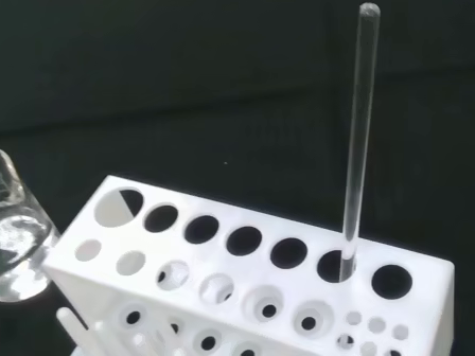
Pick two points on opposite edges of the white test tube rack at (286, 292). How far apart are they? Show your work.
True span ≈ 23.4 cm
Edge pixels: (45, 265), (453, 265)
Span in pixels = 453 - 45 = 408 px
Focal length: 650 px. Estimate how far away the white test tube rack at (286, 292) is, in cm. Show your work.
Distance = focal length × true span / span in pixels = 650 × 23.4 / 408 = 37.3 cm
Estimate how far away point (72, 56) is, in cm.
67.3
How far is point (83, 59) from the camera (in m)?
0.668
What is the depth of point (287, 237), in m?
0.372
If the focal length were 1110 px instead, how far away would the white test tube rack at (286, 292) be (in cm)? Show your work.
Distance = focal length × true span / span in pixels = 1110 × 23.4 / 408 = 63.7 cm
